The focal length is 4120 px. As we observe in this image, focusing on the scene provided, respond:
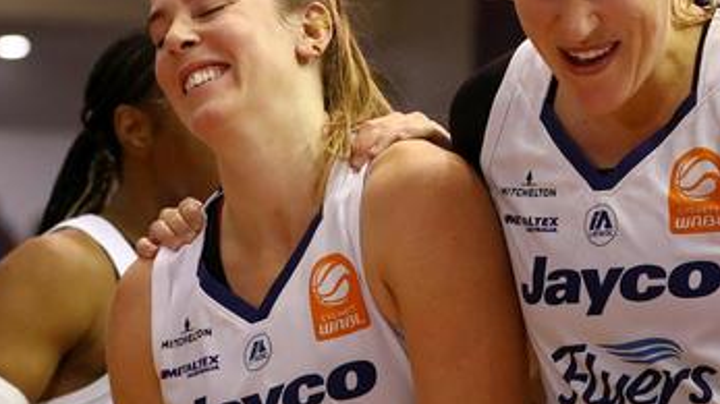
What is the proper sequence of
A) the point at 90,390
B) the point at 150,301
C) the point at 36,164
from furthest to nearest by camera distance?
1. the point at 36,164
2. the point at 90,390
3. the point at 150,301

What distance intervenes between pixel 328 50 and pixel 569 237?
0.99 metres

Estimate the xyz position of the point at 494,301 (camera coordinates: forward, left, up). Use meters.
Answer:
(4.76, -0.16, -0.11)

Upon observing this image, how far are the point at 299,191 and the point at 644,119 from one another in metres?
0.75

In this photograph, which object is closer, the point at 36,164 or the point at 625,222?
the point at 625,222

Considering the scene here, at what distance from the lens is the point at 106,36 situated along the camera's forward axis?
62.0 feet

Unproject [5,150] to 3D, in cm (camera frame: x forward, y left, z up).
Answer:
(1815, 156, 23)

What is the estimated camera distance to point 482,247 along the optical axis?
187 inches

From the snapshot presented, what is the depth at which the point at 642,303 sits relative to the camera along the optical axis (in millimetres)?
4429

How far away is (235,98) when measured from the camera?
5.06 m

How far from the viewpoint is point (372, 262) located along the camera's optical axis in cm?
490

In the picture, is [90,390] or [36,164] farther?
[36,164]

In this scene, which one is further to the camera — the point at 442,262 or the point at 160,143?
the point at 160,143

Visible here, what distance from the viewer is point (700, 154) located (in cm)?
441

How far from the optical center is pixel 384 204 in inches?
192

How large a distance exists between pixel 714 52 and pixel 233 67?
0.83 metres

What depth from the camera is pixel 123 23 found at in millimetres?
18712

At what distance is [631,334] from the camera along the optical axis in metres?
4.46

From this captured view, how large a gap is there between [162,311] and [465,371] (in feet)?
2.25

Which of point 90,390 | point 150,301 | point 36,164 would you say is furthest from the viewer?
point 36,164

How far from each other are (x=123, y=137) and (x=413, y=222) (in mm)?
2189

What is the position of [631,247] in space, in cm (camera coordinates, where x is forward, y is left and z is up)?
(445, -29, -5)

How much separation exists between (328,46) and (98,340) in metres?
1.27
